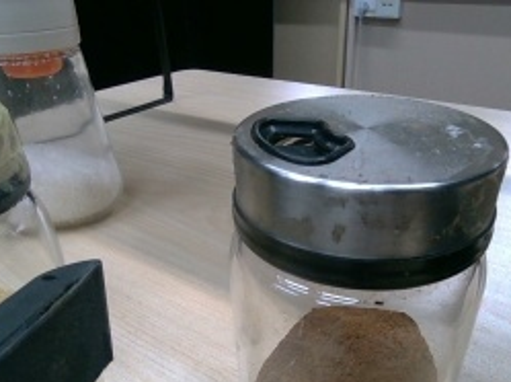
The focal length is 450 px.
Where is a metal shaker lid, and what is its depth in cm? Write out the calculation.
Position in the image: (368, 169)
Edges: (234, 192), (497, 192)
Span in pixels = 497 - 234 = 263 px
True span ≈ 4.9 cm
Depth = focal length × true span / span in pixels = 450 × 4.9 / 263 = 8.4 cm
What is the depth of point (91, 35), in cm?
93.7
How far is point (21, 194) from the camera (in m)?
0.117
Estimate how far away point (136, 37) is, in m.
1.003
